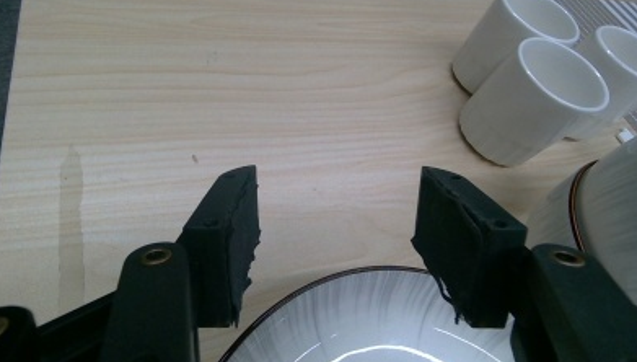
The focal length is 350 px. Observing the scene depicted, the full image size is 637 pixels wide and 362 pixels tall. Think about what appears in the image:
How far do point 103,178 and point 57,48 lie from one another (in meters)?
0.098

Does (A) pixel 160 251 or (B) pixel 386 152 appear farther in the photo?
(B) pixel 386 152

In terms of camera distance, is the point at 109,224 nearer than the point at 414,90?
Yes

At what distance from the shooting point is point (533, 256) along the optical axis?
0.226 ft

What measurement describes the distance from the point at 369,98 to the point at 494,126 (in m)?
0.087

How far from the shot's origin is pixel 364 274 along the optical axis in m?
0.146

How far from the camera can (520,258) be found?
73mm

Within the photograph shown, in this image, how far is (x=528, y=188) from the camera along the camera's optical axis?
0.260 m

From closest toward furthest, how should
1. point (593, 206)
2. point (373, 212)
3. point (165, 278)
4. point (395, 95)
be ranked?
point (165, 278), point (593, 206), point (373, 212), point (395, 95)

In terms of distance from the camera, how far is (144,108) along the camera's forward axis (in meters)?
0.204

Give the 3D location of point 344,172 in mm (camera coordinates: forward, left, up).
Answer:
(221, -16, 6)

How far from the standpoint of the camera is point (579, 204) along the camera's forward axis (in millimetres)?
168

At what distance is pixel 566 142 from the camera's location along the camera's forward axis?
0.985 feet

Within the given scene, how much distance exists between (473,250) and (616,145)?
33.9 cm

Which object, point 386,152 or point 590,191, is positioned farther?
point 386,152

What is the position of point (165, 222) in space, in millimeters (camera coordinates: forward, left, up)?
(175, 77, -21)

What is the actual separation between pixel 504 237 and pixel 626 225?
110 millimetres

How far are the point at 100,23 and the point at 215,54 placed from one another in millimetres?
76

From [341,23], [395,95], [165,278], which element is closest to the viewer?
[165,278]

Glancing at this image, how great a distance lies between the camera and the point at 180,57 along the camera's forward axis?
23.1 cm

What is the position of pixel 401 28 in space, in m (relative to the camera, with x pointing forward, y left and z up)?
(0.319, -0.075, 0.138)

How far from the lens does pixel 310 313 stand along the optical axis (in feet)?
0.466

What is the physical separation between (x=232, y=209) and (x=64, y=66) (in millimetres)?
193
